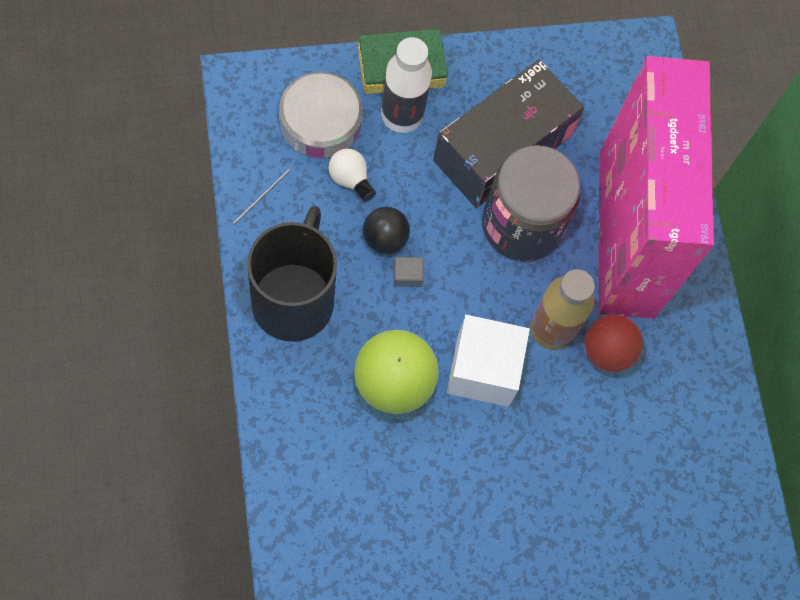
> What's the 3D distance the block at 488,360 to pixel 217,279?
about 0.92 m
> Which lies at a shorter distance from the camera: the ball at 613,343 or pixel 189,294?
the ball at 613,343
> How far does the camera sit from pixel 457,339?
about 1.33 m
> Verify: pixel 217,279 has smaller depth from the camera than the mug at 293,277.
nope
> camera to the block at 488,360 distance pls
about 1.26 m
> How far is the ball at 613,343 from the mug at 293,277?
about 0.32 m
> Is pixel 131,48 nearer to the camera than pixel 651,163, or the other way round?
pixel 651,163
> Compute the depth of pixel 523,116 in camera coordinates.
about 1.34 m
